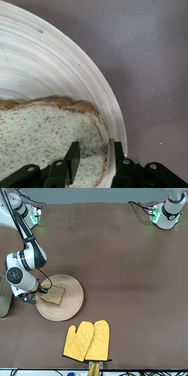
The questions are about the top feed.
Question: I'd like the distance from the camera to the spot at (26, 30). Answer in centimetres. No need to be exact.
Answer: About 15 cm

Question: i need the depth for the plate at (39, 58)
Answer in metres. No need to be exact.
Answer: About 0.16 m

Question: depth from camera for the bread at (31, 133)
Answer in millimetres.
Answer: About 170 mm

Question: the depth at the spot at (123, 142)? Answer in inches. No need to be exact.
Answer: About 6 in

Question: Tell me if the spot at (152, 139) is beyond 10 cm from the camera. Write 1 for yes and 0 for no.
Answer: 1

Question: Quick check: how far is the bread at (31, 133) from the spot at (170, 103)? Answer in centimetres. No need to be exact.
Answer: About 17 cm

